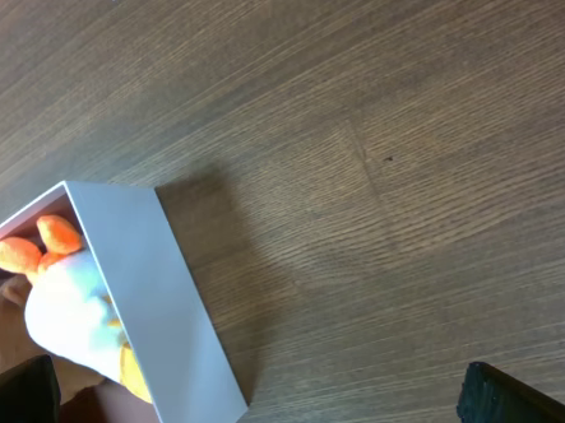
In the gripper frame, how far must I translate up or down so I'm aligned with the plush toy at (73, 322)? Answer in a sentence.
Move the gripper 10.9 cm down.

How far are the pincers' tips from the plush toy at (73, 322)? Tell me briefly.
Looks like 23.5 cm.

